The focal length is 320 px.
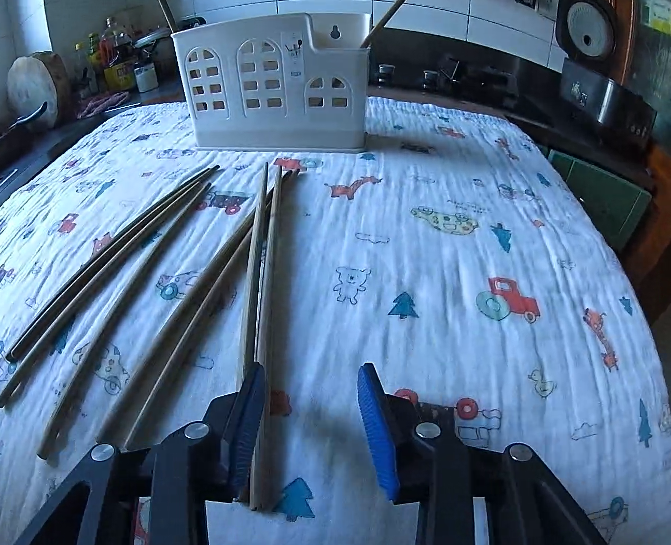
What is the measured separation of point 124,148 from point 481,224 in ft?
1.46

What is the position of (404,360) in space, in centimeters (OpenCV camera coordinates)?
(3.4, 4.2, 14.8)

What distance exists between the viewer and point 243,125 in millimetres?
291

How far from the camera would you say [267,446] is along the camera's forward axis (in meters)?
0.12

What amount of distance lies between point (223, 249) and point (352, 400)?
0.12m

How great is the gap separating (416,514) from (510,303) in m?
0.13

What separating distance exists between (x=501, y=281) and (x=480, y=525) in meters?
0.14

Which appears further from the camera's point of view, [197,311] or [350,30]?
[350,30]

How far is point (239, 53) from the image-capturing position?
0.23 metres

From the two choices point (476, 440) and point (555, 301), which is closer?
point (476, 440)

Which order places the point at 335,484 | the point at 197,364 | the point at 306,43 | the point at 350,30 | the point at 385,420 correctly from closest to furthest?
the point at 385,420 < the point at 335,484 < the point at 197,364 < the point at 306,43 < the point at 350,30

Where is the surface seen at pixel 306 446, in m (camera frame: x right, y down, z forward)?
(-0.011, 0.071, 0.117)

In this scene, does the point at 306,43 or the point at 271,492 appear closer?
the point at 271,492

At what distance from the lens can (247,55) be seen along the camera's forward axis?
23.5 cm

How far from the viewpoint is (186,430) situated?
0.07 meters

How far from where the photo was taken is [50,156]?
49.9cm

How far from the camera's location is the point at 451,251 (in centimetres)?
20.3

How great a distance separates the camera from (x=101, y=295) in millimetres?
170

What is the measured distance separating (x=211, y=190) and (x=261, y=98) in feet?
0.35

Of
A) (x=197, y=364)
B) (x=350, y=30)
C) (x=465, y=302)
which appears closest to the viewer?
(x=197, y=364)

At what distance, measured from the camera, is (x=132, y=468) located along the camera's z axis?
58mm

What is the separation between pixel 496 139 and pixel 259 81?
31.1 centimetres

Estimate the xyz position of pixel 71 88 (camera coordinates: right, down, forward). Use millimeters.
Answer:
(-770, -583, 588)
